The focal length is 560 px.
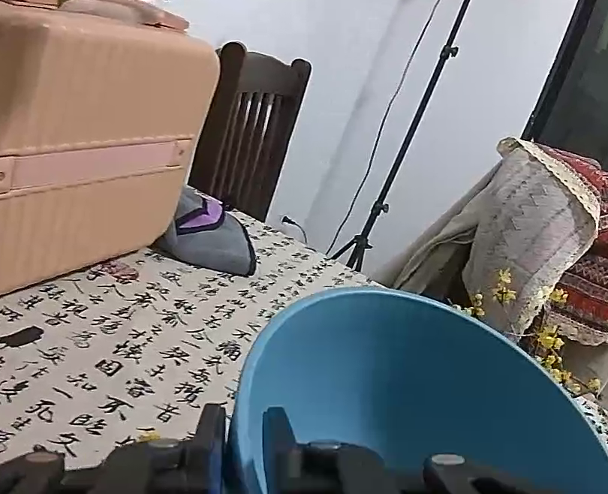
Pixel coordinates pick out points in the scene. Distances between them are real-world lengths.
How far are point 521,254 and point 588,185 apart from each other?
0.782ft

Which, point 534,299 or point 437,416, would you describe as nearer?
point 437,416

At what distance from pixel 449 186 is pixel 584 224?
2.915ft

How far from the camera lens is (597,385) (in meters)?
1.276

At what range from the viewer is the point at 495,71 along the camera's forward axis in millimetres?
1850

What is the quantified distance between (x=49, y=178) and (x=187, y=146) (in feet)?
0.623

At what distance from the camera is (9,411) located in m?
0.329

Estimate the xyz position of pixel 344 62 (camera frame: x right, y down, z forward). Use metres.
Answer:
(0.133, -0.569, 1.673)

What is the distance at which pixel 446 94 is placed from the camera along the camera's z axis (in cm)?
187.1

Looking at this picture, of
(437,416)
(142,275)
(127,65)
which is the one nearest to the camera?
(437,416)

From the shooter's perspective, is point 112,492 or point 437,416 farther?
point 437,416

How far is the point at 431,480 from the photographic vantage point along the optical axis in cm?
9.2

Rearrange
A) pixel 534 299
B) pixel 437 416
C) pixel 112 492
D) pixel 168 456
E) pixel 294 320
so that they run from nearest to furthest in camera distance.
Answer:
pixel 112 492, pixel 168 456, pixel 294 320, pixel 437 416, pixel 534 299

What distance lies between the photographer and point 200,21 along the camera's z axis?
2.689 ft

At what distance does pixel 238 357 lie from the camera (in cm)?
50.8

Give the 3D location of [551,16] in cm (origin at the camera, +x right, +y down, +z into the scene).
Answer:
(91.4, -84.0, 178.7)

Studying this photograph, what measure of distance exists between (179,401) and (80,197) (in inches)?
7.55

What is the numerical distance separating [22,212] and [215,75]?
25.6 cm

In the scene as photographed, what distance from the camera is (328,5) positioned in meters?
1.319

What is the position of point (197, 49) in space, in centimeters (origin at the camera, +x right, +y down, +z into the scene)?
(-9.9, -19.1, 51.0)

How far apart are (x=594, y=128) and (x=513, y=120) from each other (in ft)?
1.219

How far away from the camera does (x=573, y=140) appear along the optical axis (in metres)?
1.966

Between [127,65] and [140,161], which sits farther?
[140,161]
